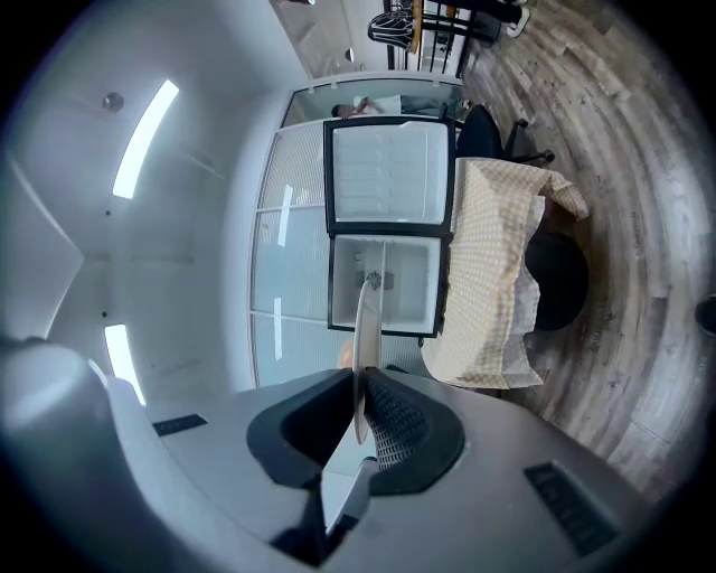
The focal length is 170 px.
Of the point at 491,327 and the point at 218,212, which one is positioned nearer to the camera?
the point at 491,327

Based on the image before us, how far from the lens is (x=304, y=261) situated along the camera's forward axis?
60.33 inches

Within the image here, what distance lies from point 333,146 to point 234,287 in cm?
187.2

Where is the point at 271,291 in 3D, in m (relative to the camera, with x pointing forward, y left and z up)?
(1.610, 0.893, -0.045)

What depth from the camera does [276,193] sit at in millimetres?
1568

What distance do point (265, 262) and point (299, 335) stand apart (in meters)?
0.82

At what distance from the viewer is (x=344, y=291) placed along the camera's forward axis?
0.80 m

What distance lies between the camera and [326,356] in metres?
1.54

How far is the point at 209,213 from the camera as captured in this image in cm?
173.6

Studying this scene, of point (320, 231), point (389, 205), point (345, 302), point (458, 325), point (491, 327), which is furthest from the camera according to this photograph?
point (320, 231)

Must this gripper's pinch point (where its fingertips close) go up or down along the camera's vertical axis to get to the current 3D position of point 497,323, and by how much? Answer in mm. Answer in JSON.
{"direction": "down", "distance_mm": 32}

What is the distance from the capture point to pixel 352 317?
0.80m

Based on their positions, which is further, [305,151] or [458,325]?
[305,151]

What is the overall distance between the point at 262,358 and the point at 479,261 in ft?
6.87

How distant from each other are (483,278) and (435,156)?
411 millimetres

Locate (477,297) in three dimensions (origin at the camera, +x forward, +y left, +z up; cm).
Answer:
(40.4, -32.0, -2.7)

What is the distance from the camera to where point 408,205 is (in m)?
0.54

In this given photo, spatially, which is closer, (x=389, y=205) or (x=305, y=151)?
(x=389, y=205)

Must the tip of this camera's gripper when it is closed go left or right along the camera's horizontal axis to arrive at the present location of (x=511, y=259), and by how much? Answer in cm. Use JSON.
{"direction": "right", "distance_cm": 33.8}

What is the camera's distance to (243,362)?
5.656 ft

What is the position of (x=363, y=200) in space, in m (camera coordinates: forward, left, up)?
(0.566, -0.014, 0.308)

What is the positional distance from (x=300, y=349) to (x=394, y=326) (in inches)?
48.46

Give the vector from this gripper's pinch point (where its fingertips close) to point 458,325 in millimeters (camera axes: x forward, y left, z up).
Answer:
(403, -336, -73)

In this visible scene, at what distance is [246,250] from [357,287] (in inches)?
59.03

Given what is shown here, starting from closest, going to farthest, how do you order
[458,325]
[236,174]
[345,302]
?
[458,325] → [345,302] → [236,174]

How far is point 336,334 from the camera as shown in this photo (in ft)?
4.96

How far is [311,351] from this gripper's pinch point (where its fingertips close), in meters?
1.63
